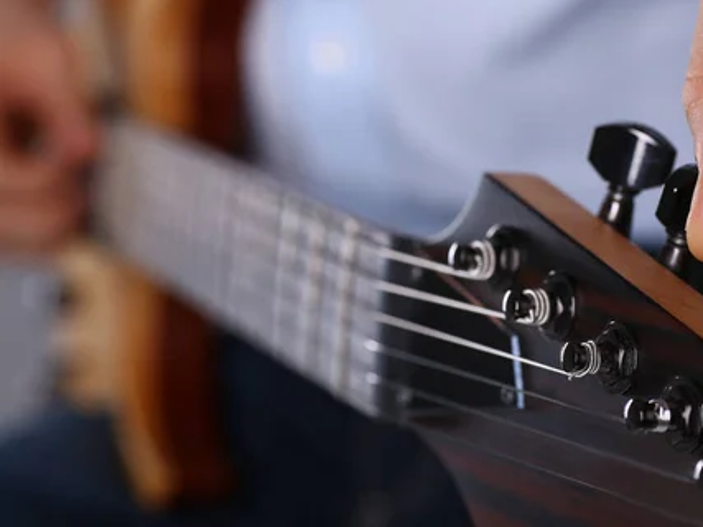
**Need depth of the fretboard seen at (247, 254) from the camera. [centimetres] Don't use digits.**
Eighty-one centimetres.

